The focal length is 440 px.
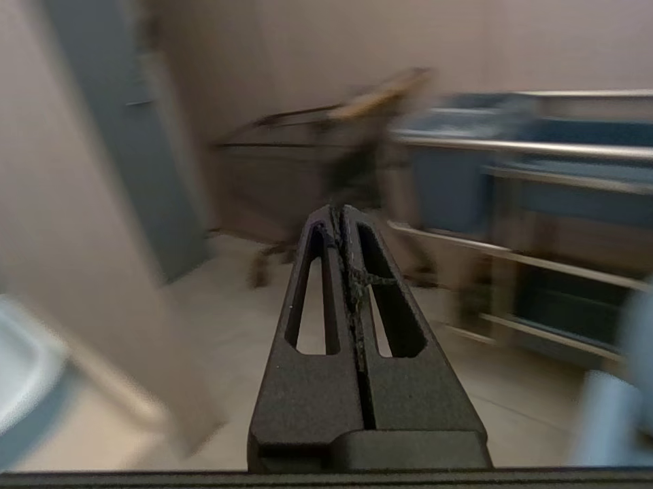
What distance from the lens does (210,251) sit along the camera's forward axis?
7.991ft

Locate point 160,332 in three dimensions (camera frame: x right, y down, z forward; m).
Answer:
(-0.496, 0.263, 1.301)

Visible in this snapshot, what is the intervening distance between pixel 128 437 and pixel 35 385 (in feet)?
0.507

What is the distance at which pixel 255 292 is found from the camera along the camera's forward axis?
2.106 meters

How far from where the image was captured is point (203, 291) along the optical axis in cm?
214.8

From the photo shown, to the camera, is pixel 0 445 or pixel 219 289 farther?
pixel 219 289

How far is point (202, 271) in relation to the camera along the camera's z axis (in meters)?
2.281

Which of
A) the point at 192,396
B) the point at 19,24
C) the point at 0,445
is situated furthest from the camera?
the point at 192,396

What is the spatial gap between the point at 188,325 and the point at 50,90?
1.204 metres

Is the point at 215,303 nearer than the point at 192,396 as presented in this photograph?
No

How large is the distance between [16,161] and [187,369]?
2.566 ft

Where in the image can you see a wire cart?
(335, 129)

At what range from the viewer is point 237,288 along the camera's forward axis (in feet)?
7.011

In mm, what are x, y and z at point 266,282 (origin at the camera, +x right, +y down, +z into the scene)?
(-294, 187, 2159)

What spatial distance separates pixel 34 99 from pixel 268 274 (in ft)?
4.578

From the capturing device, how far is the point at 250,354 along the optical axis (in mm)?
1773

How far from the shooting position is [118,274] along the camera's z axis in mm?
1159

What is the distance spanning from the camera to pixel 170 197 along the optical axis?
87.87 inches
